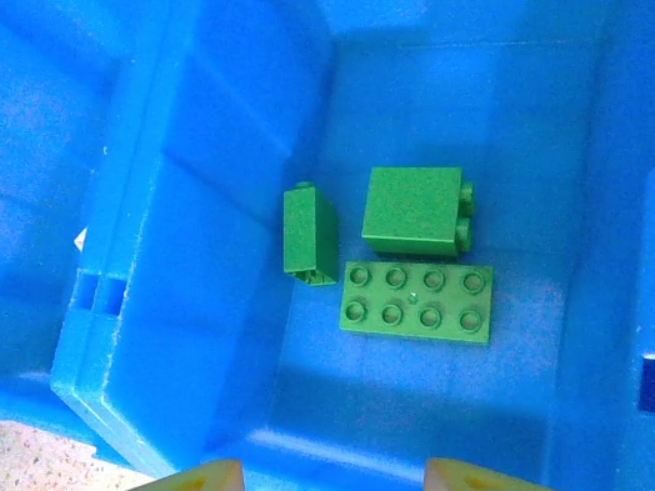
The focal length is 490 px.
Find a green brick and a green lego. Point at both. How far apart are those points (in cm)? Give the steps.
Green brick: pixel (419, 209), depth ≈ 20.0 cm
Green lego: pixel (391, 297), depth ≈ 21.0 cm
Difference across the image ≈ 3.7 cm
Depth difference = 21.0 − 20.0 = 1.0 cm
Total distance = √(difference across the image² + depth difference²) = √(3.7² + 1.0²) = 3.8 cm
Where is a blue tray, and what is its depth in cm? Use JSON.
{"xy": [155, 125], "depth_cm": 15.3}
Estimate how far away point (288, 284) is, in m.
0.241
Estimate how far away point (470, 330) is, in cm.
19.4
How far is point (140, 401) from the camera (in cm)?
15.6
